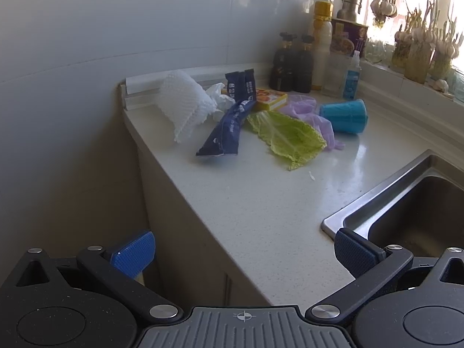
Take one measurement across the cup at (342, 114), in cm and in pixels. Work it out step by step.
Real span: about 5.6 cm
Endpoints: (341, 102), (345, 132)
Span in pixels = sqrt((345 - 341)^2 + (132 - 102)^2) = 30 px
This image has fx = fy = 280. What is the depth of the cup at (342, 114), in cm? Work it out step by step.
Distance = focal length * real span / span in pixels = 280 * 5.6 / 30 = 52.3 cm
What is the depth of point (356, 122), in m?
0.493
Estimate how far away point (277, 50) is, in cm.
65.6
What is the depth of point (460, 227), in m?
0.435
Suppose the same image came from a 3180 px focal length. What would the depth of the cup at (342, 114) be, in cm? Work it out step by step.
Distance = focal length * real span / span in pixels = 3180 * 5.6 / 30 = 593.6 cm
